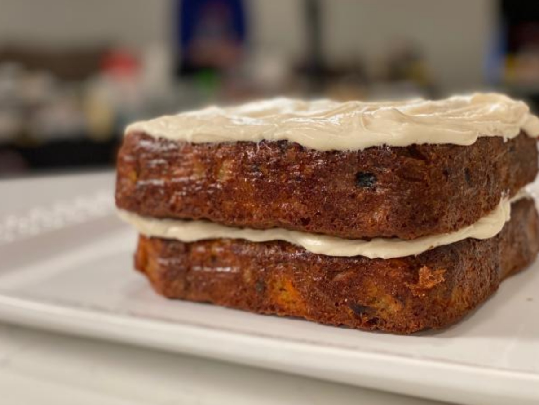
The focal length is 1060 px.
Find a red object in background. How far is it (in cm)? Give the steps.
Pixel: (120, 64)
Edges: (101, 61), (140, 66)
Apparent size = sqrt((140 - 101)^2 + (66 - 61)^2) = 39 px
Actual size ≈ 15.0 cm
Depth = focal length * actual size / apparent size = 1060 * 15.0 / 39 = 407.7 cm
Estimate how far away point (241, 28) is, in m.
4.13
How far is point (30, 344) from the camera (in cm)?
156.5
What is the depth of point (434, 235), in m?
1.49
